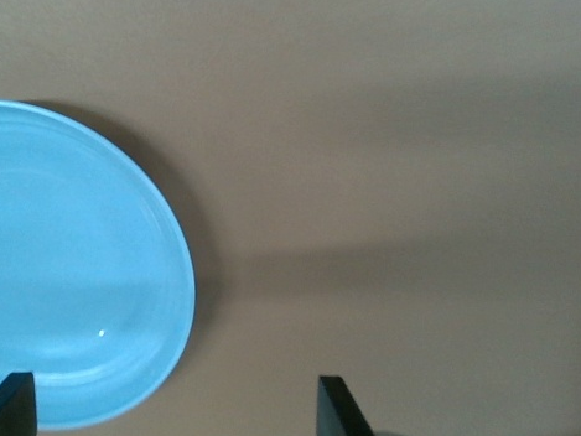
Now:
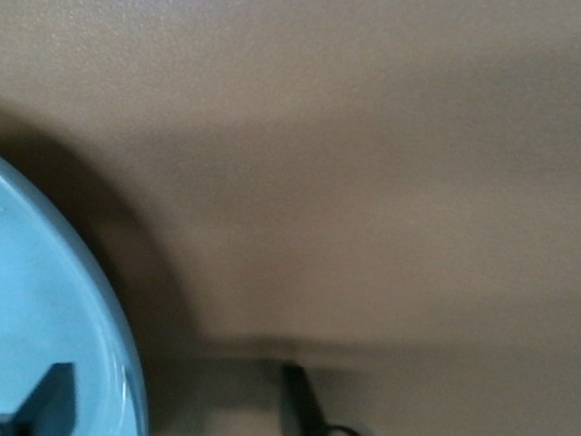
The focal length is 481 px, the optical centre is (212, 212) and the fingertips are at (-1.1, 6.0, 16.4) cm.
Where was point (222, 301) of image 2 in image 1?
[234, 230]
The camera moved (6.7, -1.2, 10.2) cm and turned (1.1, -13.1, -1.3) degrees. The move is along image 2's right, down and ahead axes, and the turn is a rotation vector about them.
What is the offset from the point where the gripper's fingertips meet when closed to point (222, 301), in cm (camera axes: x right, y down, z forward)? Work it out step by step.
In image 1: (234, 230)
Lens distortion: small
Corrected for the turn = (234, 230) rotated by (-1.1, 13.1, 1.3) degrees = (347, 242)
Disparity in x = 347 − 222 = 125 px
Pixels from centre = 347 − 212 = 135 px
Depth = (focal length × move right − pixels from centre × move ahead) / disparity = (481 × 6.7 − 135 × 10.2) / 125 = (3222.7 − 1377) / 125 = 1845.7 / 125 = 14.8 cm
Right of the camera = (x − centre x) × depth / focal length = (222 − 212) × 14.8 / 481 = 0.3 cm
Down from the camera = (y − centre y) × depth / focal length = (301 − 212) × 14.8 / 481 = 2.7 cm
From the fingertips = (right, down, depth) − fingertips = (0.3, 2.7, 14.8) − (-1.1, 6.0, 16.4) = (1.4, -3.3, -1.6) cm
If I closed now, would that point be between the fingertips? no
